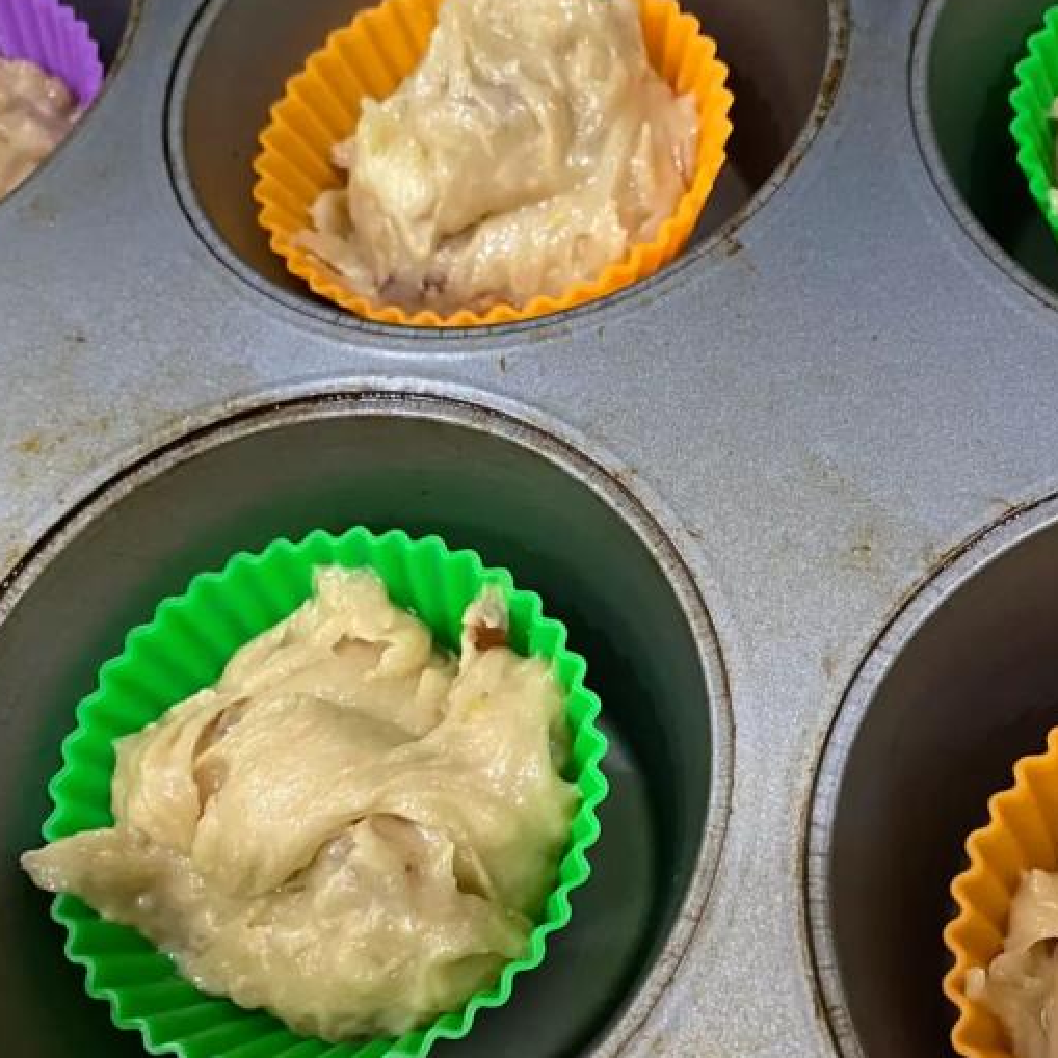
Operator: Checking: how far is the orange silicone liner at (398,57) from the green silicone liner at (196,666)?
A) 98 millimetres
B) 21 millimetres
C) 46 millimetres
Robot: A
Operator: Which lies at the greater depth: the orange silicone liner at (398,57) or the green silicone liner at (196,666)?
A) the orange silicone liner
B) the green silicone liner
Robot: A
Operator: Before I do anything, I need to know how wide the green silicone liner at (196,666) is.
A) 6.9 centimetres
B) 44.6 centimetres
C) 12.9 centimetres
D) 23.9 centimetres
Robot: A
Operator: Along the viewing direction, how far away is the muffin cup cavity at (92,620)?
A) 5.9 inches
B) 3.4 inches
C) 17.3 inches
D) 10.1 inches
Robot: D
